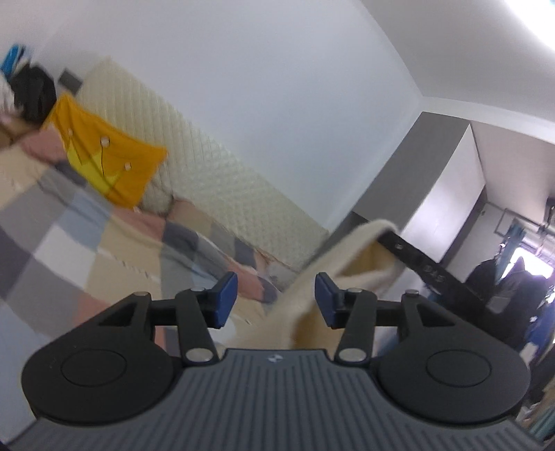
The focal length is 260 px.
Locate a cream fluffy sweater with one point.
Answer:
[350, 267]

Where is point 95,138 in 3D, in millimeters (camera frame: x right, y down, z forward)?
(-857, -378, 977)

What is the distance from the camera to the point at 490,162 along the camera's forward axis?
1.697 meters

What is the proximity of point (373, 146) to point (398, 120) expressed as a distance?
1.093ft

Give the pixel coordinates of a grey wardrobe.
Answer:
(433, 195)

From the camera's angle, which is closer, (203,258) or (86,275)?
(86,275)

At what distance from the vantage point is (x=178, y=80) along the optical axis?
1.223 m

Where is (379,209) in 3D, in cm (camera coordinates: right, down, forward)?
(70.4, -6.8, 177.4)

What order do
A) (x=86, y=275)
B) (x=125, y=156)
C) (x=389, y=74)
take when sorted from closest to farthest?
(x=86, y=275) → (x=125, y=156) → (x=389, y=74)

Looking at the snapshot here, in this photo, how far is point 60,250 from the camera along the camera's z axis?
2.022 feet

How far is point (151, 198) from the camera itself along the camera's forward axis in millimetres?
1292

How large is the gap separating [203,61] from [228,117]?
0.365m

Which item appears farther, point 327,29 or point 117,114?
point 327,29

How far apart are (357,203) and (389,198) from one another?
264mm

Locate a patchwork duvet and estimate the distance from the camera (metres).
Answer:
(69, 249), 0.661 metres

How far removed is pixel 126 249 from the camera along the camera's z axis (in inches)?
36.46

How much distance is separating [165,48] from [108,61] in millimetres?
324

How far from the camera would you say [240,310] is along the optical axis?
123.2 cm

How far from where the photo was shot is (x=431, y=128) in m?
1.774

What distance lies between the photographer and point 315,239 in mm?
1847

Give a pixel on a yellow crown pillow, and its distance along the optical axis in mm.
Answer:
(103, 166), 1016 mm
